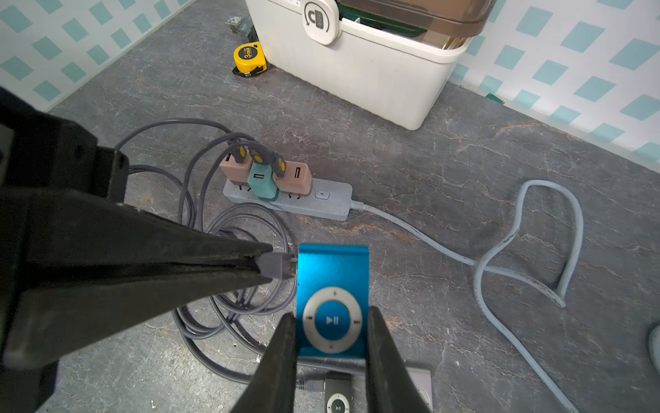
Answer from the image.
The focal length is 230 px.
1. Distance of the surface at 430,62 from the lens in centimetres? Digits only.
25.4
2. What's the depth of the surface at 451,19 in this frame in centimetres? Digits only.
21.6
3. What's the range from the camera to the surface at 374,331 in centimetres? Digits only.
7.6
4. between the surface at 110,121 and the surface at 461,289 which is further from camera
surface at 110,121
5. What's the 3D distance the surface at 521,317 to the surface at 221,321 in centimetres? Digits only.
35.3
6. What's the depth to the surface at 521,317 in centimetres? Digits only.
26.5
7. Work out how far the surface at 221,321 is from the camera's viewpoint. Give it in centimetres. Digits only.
27.9
